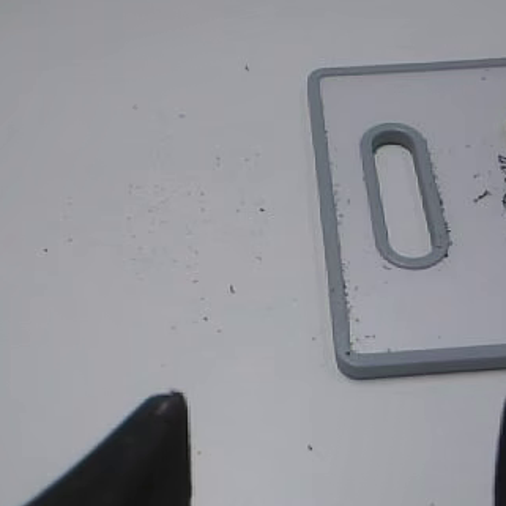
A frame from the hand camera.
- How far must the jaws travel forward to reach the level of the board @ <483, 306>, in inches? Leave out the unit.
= 10.1
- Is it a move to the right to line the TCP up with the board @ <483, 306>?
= Yes
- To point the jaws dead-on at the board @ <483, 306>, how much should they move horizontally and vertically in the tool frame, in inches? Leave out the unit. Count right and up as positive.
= (2.9, -3.7)
